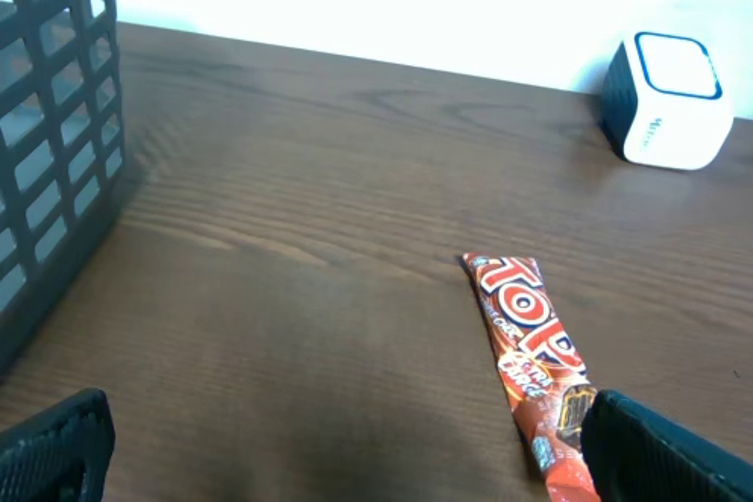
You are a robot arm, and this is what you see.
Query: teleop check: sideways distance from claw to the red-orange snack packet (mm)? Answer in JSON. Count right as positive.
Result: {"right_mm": 104}
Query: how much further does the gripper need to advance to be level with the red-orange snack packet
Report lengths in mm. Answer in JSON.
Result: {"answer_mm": 117}
